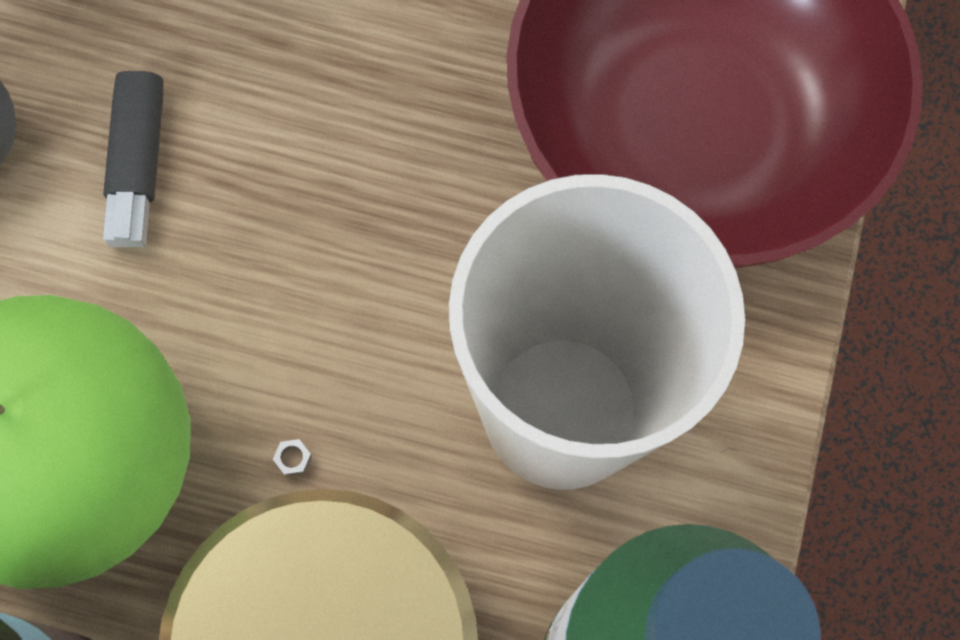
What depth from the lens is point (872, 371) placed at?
3.792 ft

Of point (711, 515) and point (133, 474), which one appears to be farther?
point (711, 515)

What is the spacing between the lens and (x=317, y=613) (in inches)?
14.29

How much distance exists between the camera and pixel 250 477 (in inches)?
16.07

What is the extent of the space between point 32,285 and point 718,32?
234 mm

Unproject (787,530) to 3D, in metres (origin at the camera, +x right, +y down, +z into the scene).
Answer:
(0.091, 0.062, 0.407)

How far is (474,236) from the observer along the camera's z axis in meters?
0.323

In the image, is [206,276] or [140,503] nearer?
[140,503]

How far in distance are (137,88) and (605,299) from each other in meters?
0.165

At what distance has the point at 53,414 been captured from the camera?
1.115ft

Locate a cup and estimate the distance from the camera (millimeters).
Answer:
(593,326), 404 millimeters

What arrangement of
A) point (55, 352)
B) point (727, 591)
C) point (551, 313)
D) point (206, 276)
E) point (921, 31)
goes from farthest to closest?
point (921, 31) → point (206, 276) → point (551, 313) → point (55, 352) → point (727, 591)

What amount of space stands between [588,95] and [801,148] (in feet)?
0.230

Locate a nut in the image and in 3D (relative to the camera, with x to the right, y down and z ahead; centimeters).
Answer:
[287, 447], at (-5.7, 3.8, 40.7)

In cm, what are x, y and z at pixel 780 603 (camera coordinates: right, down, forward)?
(5.5, 5.2, 24.9)

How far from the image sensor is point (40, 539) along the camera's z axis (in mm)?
342

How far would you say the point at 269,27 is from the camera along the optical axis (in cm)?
45.1

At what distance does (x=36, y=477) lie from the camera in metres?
0.337

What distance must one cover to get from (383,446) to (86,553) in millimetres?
96
